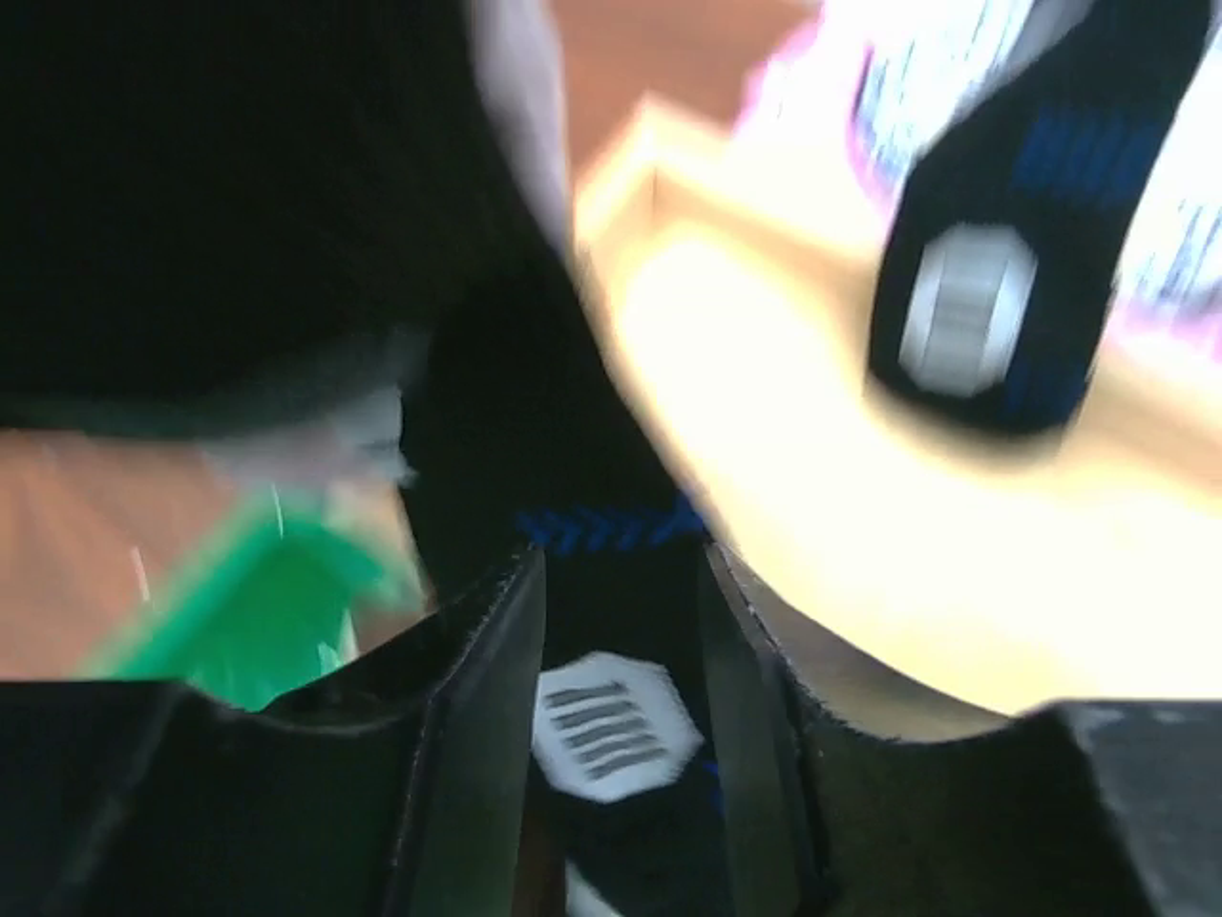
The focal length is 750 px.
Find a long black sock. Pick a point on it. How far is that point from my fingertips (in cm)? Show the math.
Where the fingertips would meet: at (619, 561), depth ≈ 14.9 cm
Long black sock: at (1028, 190), depth ≈ 27.2 cm
Forward = object depth - fingertip depth = 27.2 - 14.9 = 12.3 cm
Right of the fingertips ≈ 14.8 cm
Down from the fingertips ≈ -12.0 cm
Straight-line distance = √(forward² + right² + down²) = √(12.3² + 14.8² + (-12.0)²) = 22.7 cm
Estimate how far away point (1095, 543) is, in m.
0.316
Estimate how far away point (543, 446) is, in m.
0.166
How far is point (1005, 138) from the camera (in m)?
0.271
